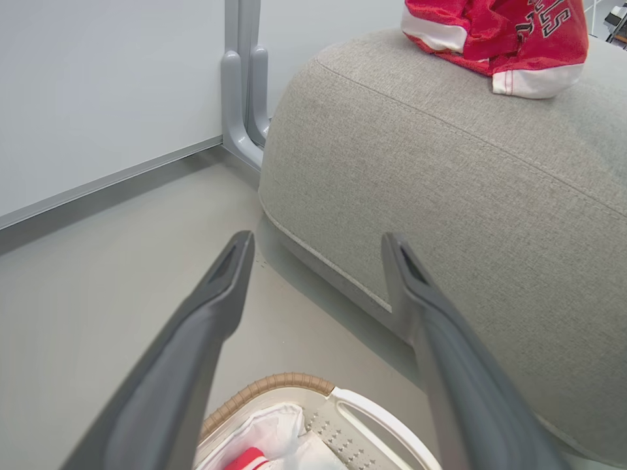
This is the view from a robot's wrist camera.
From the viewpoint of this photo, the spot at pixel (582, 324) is 26.3 centimeters away.
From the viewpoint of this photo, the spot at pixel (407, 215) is 32.1 centimeters away.
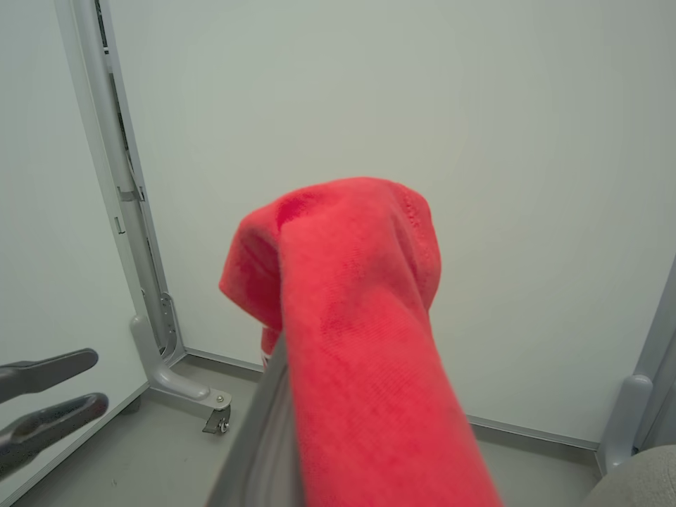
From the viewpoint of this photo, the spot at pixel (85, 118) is 62.2 centimeters away.
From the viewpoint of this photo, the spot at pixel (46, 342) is 57.0 centimeters away.
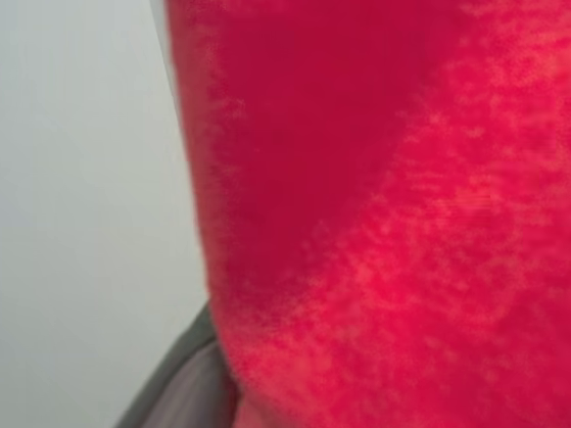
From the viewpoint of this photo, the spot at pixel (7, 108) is 59.0 centimeters away.
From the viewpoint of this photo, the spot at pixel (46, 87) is 61.7 centimeters away.
